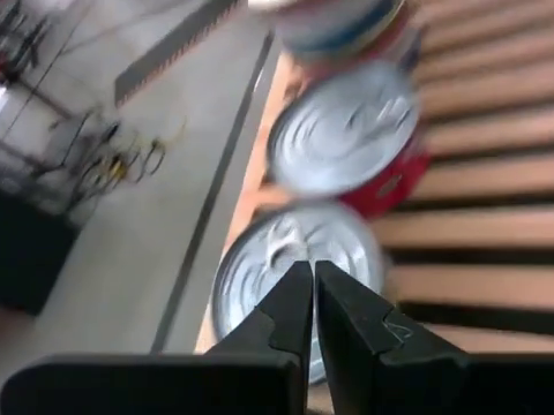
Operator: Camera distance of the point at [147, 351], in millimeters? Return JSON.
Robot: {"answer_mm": 1573}
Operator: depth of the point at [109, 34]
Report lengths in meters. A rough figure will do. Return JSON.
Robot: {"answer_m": 3.78}
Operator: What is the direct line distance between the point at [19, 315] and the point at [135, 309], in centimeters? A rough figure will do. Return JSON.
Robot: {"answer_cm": 108}
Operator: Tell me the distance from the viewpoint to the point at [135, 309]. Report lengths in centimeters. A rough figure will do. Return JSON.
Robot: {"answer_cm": 174}
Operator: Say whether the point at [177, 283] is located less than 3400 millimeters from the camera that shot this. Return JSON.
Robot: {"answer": true}
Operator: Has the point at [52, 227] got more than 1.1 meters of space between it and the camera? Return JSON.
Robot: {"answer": true}
